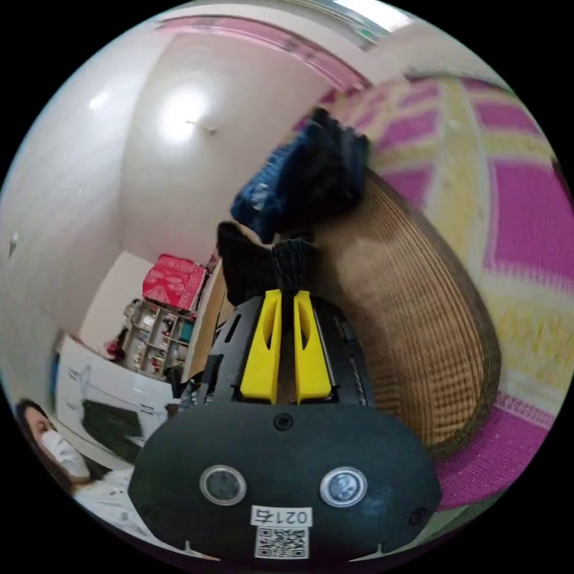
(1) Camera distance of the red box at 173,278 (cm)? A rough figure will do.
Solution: 275 cm
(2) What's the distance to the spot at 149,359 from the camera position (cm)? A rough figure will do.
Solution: 227 cm
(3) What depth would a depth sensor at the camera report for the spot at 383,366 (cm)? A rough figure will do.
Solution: 14 cm
